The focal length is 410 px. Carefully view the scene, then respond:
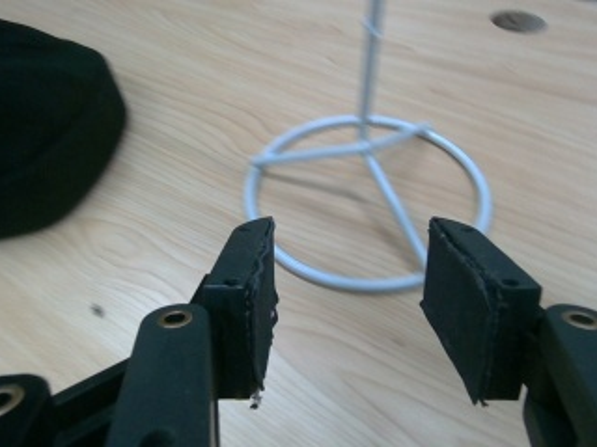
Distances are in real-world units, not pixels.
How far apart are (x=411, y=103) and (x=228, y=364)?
0.847 feet

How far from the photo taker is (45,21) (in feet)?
1.364

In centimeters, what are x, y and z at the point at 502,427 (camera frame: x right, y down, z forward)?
(7.6, 7.6, 14.6)

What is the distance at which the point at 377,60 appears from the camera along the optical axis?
1.083 feet

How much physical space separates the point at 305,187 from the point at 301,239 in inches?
1.54

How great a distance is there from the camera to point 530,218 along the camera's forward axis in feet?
0.692

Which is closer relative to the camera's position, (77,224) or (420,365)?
(420,365)

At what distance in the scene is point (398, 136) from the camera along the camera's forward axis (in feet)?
0.849

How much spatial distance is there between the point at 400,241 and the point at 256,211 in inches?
3.08

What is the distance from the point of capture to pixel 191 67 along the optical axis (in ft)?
1.106

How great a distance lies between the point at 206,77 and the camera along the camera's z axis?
1.072ft

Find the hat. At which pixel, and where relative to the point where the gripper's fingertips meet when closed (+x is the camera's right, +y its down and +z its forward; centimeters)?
(6,140), offset (-16.6, -5.0, 10.5)

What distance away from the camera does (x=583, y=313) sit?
6.6 cm

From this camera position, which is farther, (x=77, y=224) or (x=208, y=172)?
(x=208, y=172)

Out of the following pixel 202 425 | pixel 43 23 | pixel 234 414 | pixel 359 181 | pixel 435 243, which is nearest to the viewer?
pixel 202 425

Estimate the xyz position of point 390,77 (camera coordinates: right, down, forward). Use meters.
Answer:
(0.072, -0.115, 0.314)

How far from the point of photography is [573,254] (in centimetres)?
19.4

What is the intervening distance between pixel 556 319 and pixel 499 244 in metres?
0.149
